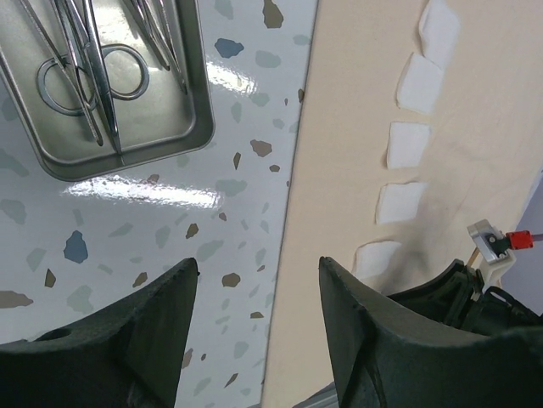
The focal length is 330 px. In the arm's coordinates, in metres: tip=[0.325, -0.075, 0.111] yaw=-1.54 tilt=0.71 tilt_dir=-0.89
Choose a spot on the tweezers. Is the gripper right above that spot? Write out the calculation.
Tweezers: pixel (161, 42)
Spot straight below the gripper: (180, 191)
Offset right in the image ≈ -0.001 m
Offset up in the image ≈ 0.089 m
Image right, in the arm's axes = (cos(yaw), sin(yaw)) = (cos(-1.54), sin(-1.54)) = (0.031, -1.000)
Image up, in the arm's axes = (-sin(yaw), cos(yaw)) = (1.000, 0.031)
Move = offset right × image right + offset up × image up = -0.001 × (0.031, -1.000) + 0.089 × (1.000, 0.031) = (0.089, 0.004) m
Target = tip + move = (0.325, -0.075) + (0.089, 0.004) = (0.414, -0.071) m
Length of the move = √(0.089² + 0.004²) = 0.089 m
Lined up (within 0.02 m)? 0.089 ≥ 0.02, so no
